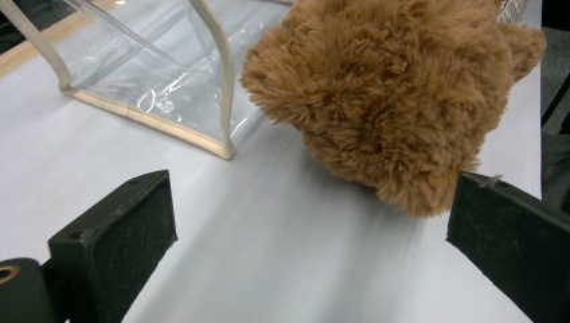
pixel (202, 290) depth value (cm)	17.8
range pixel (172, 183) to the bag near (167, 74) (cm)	13.6
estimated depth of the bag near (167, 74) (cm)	30.1
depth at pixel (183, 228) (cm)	20.2
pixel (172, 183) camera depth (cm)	22.4
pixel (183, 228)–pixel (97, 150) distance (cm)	11.4
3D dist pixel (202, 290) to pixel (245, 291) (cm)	2.7
